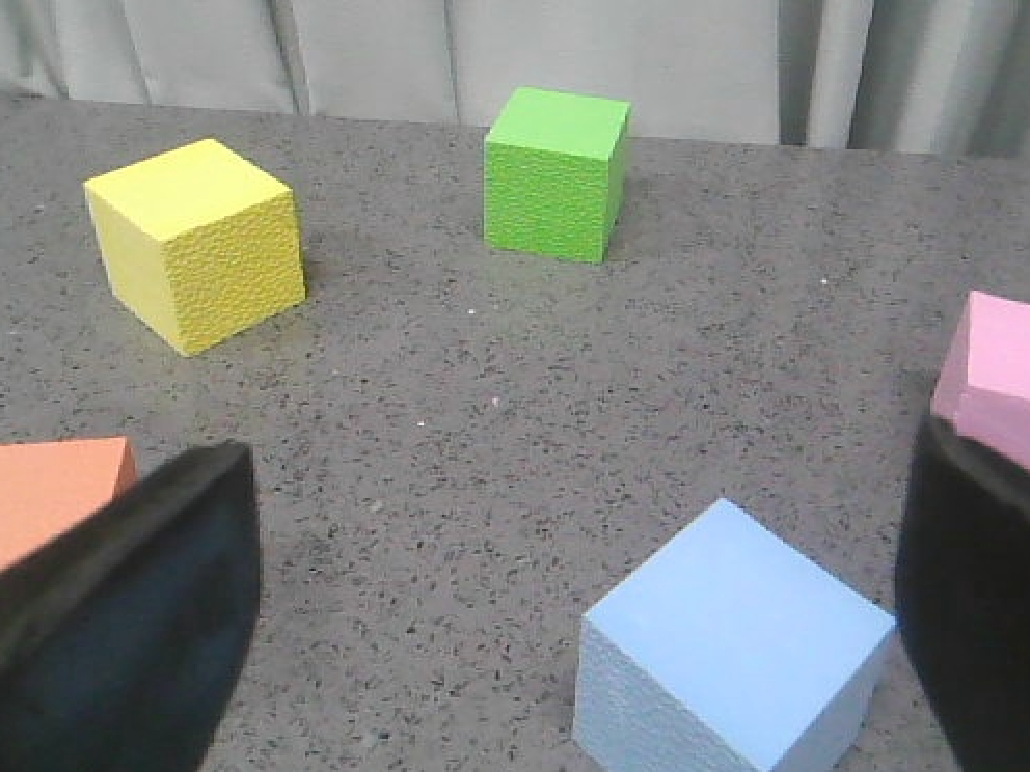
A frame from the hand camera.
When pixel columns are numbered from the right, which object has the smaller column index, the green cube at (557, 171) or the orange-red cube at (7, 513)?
The green cube.
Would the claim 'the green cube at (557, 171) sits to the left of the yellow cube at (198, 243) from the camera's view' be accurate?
No.
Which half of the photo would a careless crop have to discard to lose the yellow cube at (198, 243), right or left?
Left.
